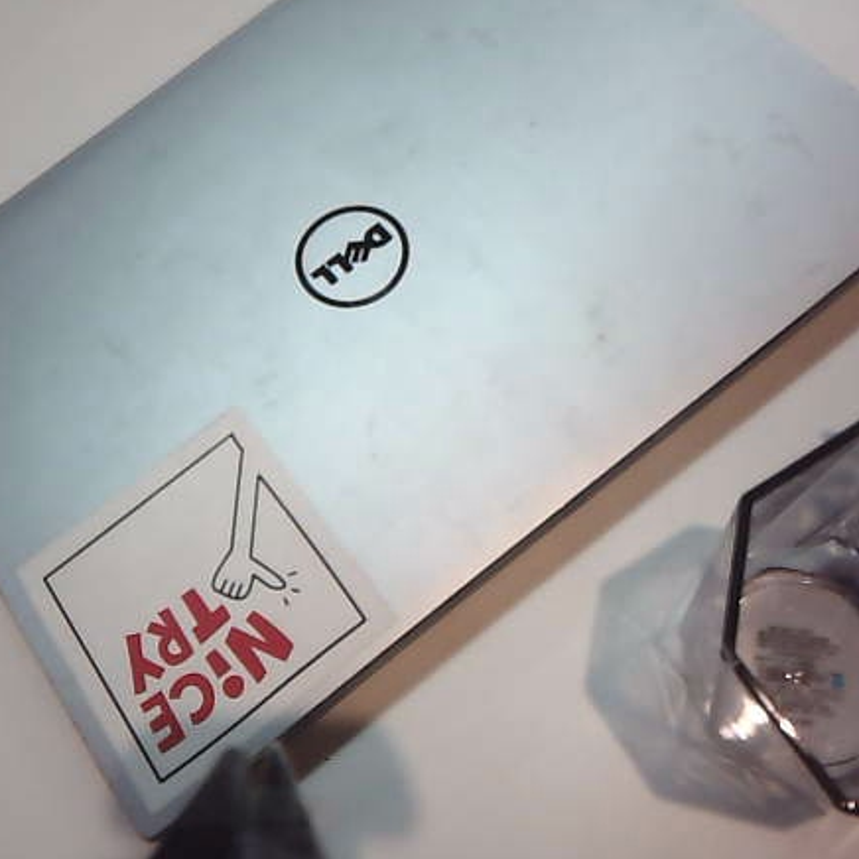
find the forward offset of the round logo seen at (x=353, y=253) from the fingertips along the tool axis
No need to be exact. around 24 cm
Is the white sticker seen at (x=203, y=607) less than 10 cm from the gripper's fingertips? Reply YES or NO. NO
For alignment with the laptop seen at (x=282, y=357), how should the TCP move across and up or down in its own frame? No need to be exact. 1 cm left, 5 cm down
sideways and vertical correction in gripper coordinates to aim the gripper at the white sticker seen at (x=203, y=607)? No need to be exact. 4 cm left, 11 cm down
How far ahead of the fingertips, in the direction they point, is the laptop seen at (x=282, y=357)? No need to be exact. around 21 cm
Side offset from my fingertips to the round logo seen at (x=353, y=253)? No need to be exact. 1 cm right
